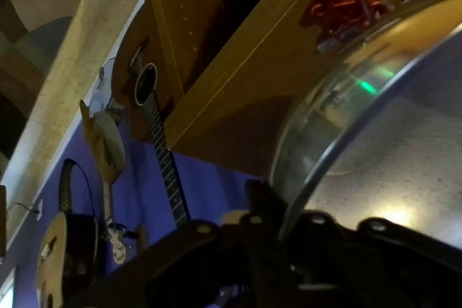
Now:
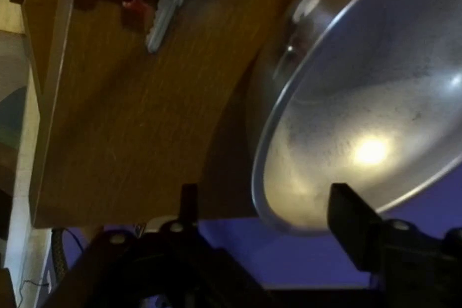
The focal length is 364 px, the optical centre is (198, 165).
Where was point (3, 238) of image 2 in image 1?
[6, 156]
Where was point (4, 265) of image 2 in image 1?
[0, 182]
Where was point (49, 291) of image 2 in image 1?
[38, 217]
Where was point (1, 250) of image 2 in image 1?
[1, 167]
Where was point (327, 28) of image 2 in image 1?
moved
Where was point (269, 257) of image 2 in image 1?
hidden
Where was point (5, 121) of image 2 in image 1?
[42, 45]
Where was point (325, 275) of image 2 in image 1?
hidden
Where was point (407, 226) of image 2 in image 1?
on the gripper
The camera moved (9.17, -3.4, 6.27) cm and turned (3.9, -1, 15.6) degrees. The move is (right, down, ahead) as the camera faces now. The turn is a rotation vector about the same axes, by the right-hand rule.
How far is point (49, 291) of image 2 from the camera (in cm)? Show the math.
Match in image 1: (38, 217)
Lens distortion: small
Without the rotation = (38, 217) rotated by (-3.9, 1, -15.6) degrees = (66, 283)
Disparity in x = 66 - 49 = 17 px
Pixels from centre = 66 - 198 = -132 px
Depth = (focal length × move right - pixels from centre × move ahead) / disparity = (364 × 9.17 - (-132) × 6.27) / 17 = (3337.88 - (-827.64)) / 17 = 4165.52 / 17 = 245.0 cm
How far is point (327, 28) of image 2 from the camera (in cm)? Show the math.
Match in image 1: it moved, so can't triangulate
Depth by eye ≈ 14.5 cm
